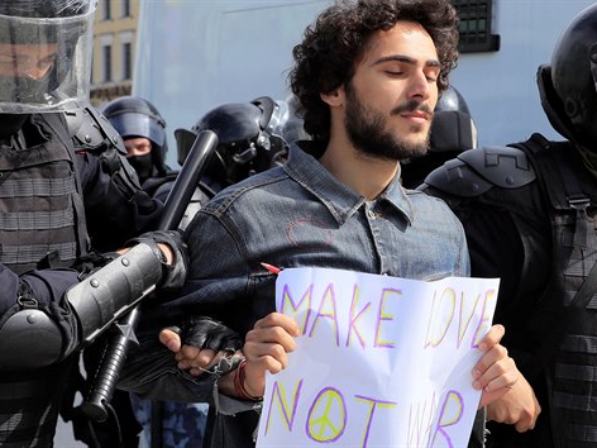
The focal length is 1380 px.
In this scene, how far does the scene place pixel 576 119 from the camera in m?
3.65

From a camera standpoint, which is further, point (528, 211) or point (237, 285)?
point (528, 211)

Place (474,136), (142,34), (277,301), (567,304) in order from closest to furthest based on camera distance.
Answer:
(277,301) → (567,304) → (474,136) → (142,34)

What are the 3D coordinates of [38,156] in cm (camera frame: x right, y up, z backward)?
(-56, 15, -299)

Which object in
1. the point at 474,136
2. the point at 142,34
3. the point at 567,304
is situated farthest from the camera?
the point at 142,34

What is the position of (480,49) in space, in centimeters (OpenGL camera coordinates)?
(86, 83, -653)

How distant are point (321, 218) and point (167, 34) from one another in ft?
18.1

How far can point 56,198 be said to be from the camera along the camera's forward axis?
2.99m

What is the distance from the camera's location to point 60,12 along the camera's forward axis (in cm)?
299

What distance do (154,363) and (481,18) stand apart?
13.7ft

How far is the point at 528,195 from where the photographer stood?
3.43 meters

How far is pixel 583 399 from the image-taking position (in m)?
3.33

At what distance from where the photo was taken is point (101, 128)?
3.33 m

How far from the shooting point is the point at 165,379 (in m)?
2.72

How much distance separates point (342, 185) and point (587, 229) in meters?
0.91

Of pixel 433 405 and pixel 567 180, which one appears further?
pixel 567 180

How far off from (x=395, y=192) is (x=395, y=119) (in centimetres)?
18

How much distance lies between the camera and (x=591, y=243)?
11.1ft

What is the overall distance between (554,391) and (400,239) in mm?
830

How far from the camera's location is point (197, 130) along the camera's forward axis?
6490 millimetres

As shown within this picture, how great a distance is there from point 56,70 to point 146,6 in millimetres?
5294

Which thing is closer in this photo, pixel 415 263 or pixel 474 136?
pixel 415 263

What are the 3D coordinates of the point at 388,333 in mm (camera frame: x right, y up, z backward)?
(164, -198, -2490)
